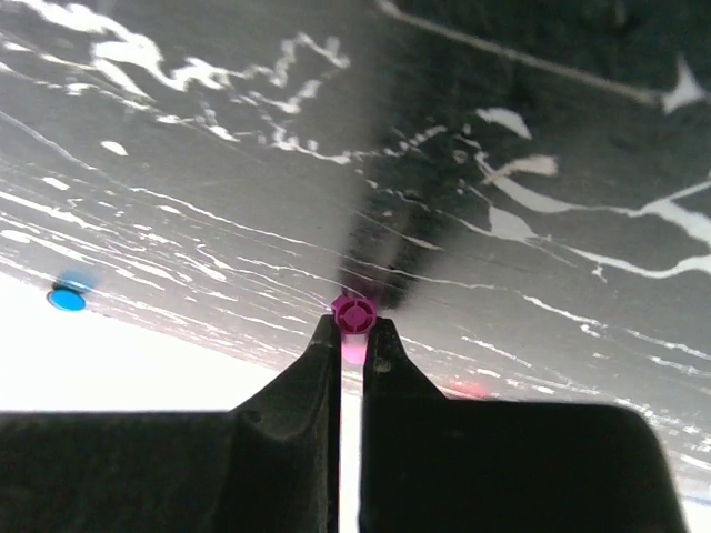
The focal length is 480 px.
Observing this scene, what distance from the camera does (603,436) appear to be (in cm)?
3.2

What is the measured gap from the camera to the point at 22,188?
14.4 cm

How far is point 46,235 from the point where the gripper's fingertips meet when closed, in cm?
14.3

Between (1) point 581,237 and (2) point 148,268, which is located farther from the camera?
(2) point 148,268

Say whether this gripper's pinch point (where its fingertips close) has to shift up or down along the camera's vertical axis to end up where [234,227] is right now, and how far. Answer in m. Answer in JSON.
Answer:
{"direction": "up", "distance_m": 0.028}

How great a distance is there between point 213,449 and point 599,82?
4.4 centimetres

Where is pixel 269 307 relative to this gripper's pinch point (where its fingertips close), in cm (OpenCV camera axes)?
(-3.4, -0.4, 3.6)

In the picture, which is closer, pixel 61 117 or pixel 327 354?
pixel 61 117

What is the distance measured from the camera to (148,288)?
0.797 ft

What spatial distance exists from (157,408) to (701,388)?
0.642 m

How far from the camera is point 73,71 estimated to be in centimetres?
7.2

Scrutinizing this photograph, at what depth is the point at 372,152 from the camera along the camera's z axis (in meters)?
0.065

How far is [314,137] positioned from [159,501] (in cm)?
4.9

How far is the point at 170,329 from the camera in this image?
486 mm

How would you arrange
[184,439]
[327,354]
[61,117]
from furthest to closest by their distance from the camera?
[327,354] → [61,117] → [184,439]

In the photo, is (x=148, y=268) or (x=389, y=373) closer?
(x=389, y=373)

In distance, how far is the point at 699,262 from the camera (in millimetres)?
63

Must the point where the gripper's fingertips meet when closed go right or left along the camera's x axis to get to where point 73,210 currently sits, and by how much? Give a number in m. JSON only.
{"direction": "left", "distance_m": 0.085}

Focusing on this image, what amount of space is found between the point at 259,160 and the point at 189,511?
58 millimetres

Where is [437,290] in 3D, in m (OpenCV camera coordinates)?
(0.019, 0.005, 0.110)

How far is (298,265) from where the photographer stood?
12.4cm

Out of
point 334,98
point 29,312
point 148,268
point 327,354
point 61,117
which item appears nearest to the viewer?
point 334,98

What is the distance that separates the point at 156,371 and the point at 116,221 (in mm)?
558

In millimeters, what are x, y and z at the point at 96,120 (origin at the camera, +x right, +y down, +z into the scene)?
(-44, -25, 84)

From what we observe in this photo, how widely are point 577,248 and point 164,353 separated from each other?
655mm

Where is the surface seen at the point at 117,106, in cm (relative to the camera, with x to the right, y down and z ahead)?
(-3.7, -2.5, 7.7)

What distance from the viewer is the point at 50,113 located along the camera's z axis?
88 mm
